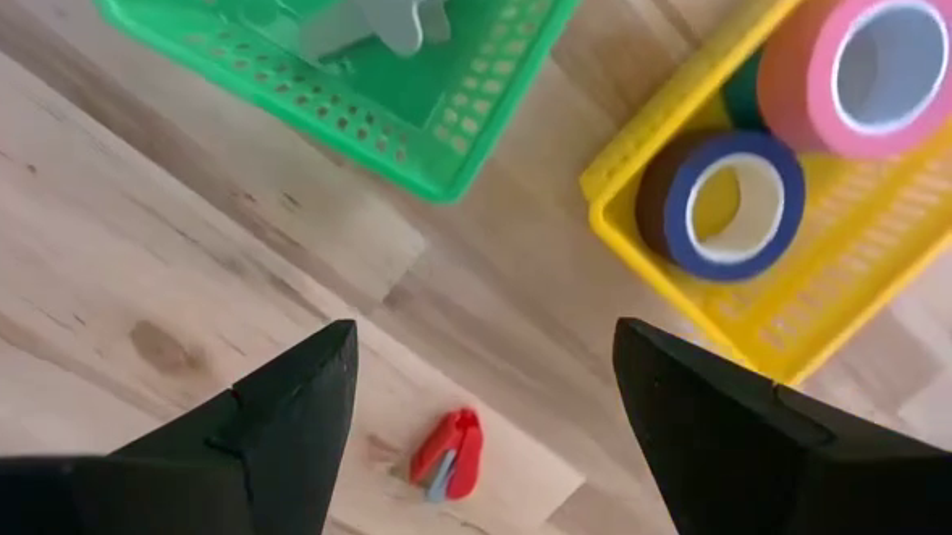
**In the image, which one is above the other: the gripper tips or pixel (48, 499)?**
In the image, the gripper tips are above pixel (48, 499).

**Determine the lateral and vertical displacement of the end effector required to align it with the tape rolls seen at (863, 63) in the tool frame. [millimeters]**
Move the gripper 145 mm right and 53 mm up.

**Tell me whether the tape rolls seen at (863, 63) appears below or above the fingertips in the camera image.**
In the camera image, the tape rolls seen at (863, 63) is above the fingertips.

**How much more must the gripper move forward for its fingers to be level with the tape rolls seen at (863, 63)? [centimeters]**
I'd say 10.7 cm.

